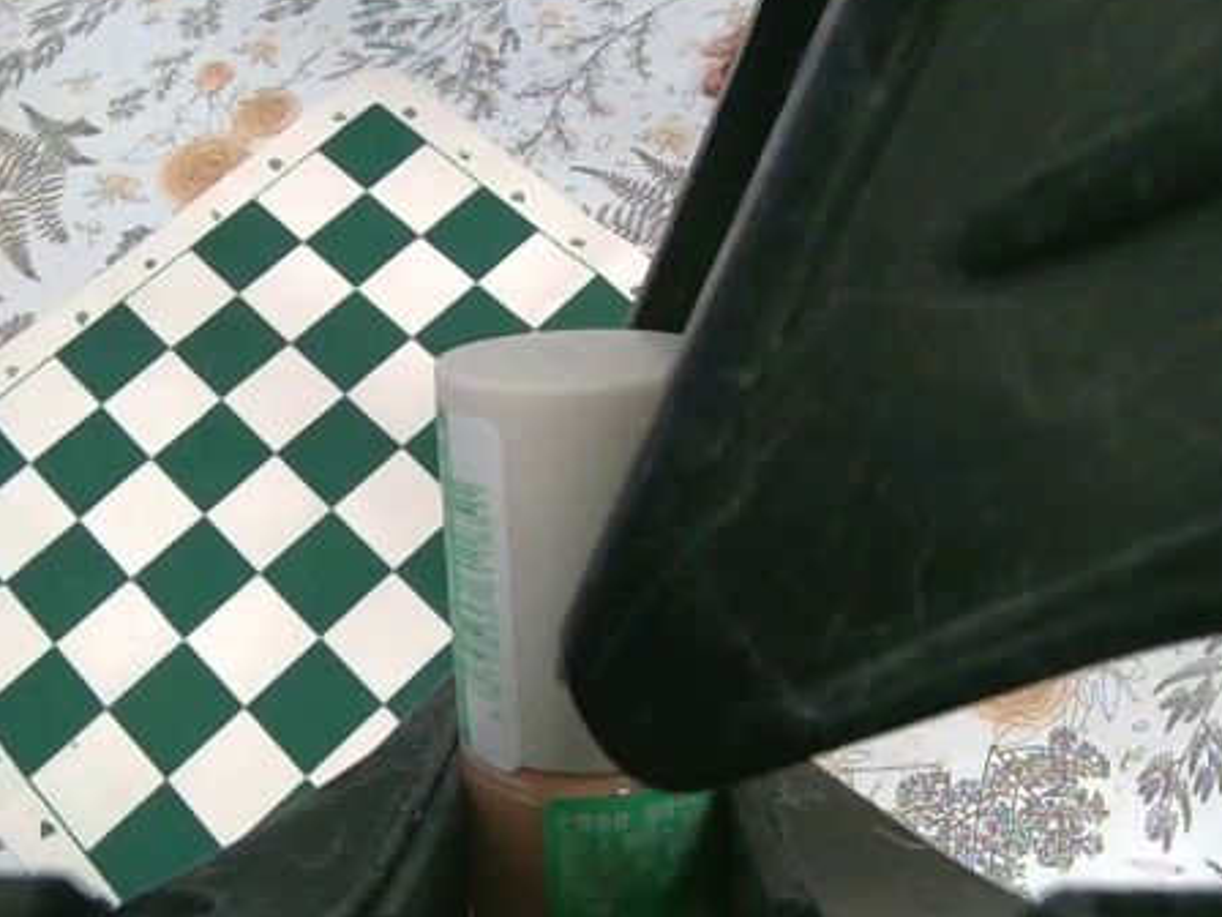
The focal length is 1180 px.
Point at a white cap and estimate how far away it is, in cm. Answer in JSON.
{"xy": [546, 397], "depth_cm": 8.2}
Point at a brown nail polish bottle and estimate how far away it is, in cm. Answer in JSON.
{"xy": [595, 874], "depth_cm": 9.8}
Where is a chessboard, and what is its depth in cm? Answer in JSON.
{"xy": [121, 560], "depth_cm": 45.9}
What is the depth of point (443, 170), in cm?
52.7
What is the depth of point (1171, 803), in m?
0.396
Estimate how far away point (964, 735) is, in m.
0.411
